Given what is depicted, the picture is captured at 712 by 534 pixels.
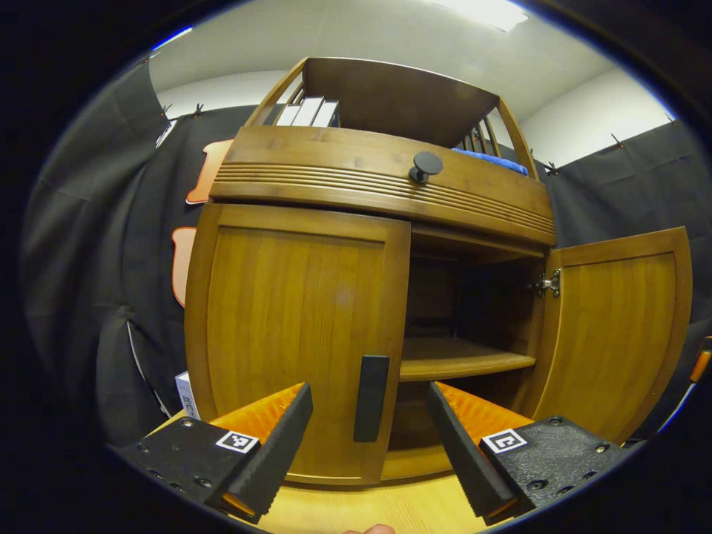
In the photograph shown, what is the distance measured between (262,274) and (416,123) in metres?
0.757

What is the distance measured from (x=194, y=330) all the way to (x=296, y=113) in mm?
482

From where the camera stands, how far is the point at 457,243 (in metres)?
0.329

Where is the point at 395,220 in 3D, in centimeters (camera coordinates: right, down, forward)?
(4.8, -6.5, 28.4)

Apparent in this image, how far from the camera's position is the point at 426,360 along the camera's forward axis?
0.340m

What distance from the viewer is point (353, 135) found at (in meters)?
0.296

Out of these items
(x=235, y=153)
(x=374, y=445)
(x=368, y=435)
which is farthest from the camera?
(x=235, y=153)

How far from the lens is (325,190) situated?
27.5 cm

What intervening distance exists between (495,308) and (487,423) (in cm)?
44.8

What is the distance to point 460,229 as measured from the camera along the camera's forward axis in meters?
0.302

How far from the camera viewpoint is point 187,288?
24.4 centimetres

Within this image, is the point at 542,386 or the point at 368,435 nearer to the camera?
the point at 368,435

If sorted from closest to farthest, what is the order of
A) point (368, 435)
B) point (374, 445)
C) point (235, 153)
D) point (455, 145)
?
point (368, 435), point (374, 445), point (235, 153), point (455, 145)

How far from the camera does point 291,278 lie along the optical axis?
26.4cm

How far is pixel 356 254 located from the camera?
0.904ft

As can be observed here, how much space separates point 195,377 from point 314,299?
214mm

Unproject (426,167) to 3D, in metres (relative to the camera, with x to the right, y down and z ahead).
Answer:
(0.084, -0.139, 0.257)

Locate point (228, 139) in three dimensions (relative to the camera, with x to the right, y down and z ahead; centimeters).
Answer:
(-49.2, -54.4, 68.1)

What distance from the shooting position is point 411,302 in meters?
0.631

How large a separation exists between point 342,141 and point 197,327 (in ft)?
1.117

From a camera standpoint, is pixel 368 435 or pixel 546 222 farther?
pixel 546 222

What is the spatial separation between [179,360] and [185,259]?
41.6 centimetres

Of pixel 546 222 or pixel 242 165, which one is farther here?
pixel 546 222
